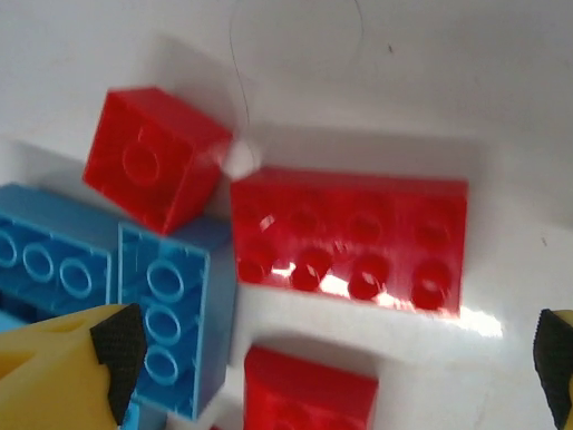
If the small red block at <158, 152> were stacked directly on top of the red cube at <374, 238>, which way would the small red block at <158, 152> have to shift sideways in the image: left or right?

Right

Suppose the light blue brick at <181, 274> and the red cube at <374, 238> swapped positions. From the camera's view, which side of the light blue brick at <181, 274> would the red cube at <374, 238> sit on, right or left?

Left

If the items were listed from top to bottom as they appear in the image, would the small red block at <158, 152> come before the light blue brick at <181, 274>?

Yes

If you convert top-origin pixel y to y-up coordinates using y' = height - y, which has the smaller y', the small red block at <158, 152> or the light blue brick at <181, 274>?

The light blue brick

If the right half of the photo were blacked out, could you still see the light blue brick at <181, 274>?

Yes

If the small red block at <158, 152> were knocked straight sideways toward the closer of the photo's left and right edges, which edge would it head for, left or right?

Left

